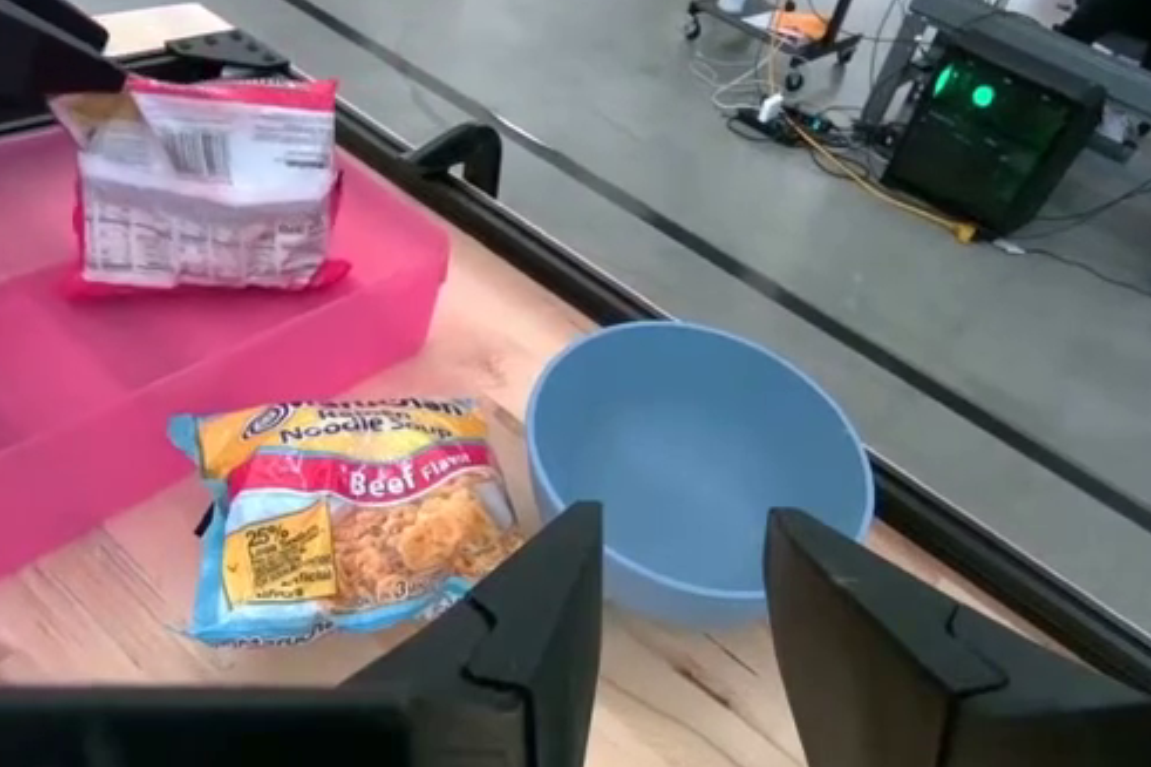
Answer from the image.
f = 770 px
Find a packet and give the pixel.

(200,181)

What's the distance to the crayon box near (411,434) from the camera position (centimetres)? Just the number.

No crayon box visible.

